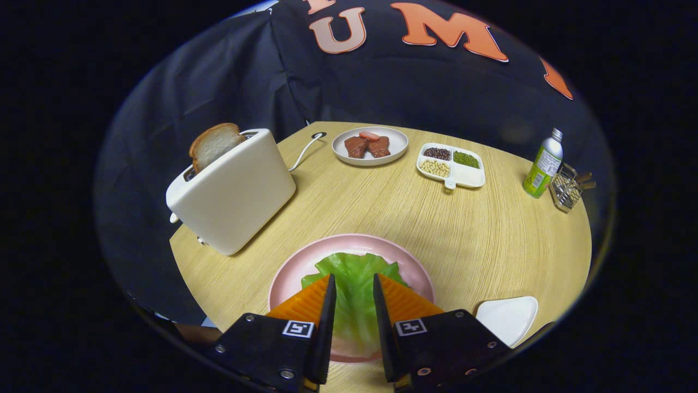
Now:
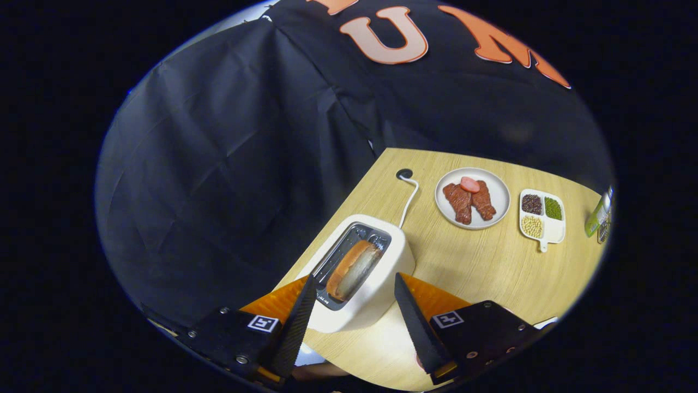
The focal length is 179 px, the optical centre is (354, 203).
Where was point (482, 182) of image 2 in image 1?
[385, 136]
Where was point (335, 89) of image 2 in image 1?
[287, 74]
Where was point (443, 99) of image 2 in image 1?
[371, 79]
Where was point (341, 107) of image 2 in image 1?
[288, 88]
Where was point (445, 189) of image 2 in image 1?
[347, 140]
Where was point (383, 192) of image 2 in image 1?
[294, 147]
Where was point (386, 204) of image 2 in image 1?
[292, 153]
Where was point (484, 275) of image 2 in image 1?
[369, 208]
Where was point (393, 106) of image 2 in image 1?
[331, 88]
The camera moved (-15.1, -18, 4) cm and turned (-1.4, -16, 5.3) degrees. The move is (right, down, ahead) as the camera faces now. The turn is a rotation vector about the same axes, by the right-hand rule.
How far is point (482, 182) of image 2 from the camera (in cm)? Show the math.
Same point in image 1: (385, 136)
Lens distortion: too large to triangulate
Estimated depth: about 39.5 cm
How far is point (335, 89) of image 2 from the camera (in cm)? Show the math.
Same point in image 1: (287, 74)
Lens distortion: too large to triangulate
Estimated depth: about 71.8 cm
